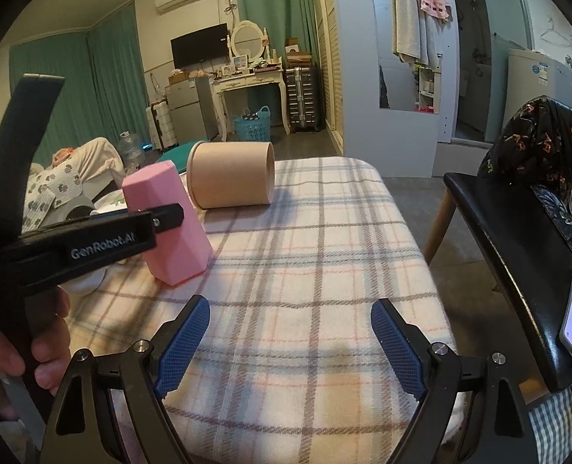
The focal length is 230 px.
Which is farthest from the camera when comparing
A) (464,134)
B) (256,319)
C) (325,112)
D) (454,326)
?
(325,112)

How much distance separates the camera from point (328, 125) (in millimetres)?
2118

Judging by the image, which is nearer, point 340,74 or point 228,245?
point 228,245

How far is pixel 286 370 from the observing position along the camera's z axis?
129 millimetres

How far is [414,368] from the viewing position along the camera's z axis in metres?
0.063

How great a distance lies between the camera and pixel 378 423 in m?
0.091

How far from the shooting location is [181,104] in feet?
7.117

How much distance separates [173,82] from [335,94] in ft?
6.087

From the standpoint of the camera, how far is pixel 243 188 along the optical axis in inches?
9.67

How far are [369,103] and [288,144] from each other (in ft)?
3.540

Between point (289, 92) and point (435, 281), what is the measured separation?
2.117 meters

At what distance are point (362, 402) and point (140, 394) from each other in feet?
0.384

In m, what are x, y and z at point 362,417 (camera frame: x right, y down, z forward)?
(0.043, 0.106, 0.097)

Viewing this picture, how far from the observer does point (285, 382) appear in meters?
0.123

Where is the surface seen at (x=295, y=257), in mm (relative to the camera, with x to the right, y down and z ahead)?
(8, 23, 207)

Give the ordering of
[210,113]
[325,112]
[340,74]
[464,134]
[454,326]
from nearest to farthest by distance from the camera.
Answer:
1. [454,326]
2. [340,74]
3. [464,134]
4. [325,112]
5. [210,113]

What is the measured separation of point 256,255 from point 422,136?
1.392m

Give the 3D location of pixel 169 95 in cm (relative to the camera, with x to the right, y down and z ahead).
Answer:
(-133.3, -155.8, 209.2)

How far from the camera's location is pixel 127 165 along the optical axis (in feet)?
7.256

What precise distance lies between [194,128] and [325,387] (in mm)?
2823

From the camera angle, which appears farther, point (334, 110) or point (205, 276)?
point (334, 110)

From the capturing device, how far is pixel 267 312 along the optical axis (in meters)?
0.166

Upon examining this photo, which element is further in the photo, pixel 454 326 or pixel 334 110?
pixel 334 110
